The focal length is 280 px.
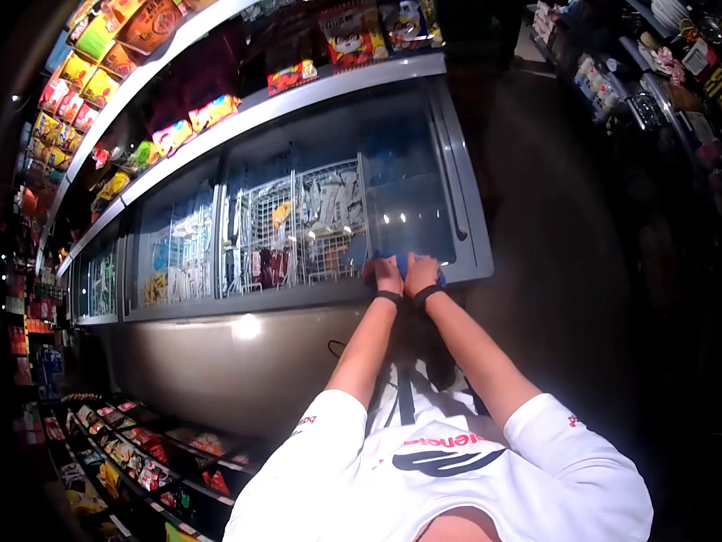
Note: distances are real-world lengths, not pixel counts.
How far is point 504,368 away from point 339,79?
2.107ft

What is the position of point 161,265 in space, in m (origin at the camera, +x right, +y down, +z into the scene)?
(-1.267, -0.026, 1.415)

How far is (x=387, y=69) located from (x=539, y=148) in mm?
1315

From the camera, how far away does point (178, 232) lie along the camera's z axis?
1341mm

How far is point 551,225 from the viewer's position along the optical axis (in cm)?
118.9

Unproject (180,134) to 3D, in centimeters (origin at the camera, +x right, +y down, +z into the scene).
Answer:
(-53.5, -37.7, 60.3)

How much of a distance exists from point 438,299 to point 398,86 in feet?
3.15

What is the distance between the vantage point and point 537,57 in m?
1.51

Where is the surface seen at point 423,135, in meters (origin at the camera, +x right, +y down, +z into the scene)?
(0.242, -0.561, 1.031)

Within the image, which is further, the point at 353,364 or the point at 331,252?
the point at 331,252

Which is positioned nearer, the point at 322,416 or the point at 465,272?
the point at 322,416

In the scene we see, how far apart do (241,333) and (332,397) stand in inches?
64.78

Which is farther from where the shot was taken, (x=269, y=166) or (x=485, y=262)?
(x=269, y=166)

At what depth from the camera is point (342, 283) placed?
0.85 metres

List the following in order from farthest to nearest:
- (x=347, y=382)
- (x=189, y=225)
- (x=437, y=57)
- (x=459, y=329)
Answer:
(x=189, y=225)
(x=437, y=57)
(x=459, y=329)
(x=347, y=382)

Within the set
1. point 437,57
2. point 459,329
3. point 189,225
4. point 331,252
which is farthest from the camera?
point 189,225

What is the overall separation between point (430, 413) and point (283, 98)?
30.28 inches

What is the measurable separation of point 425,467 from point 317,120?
118.4cm

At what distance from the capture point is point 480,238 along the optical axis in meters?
0.67

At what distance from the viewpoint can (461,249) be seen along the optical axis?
2.236 ft

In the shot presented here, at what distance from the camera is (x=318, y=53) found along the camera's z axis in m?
0.50

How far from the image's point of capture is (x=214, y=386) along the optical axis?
1999mm

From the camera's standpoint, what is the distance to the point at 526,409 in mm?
255
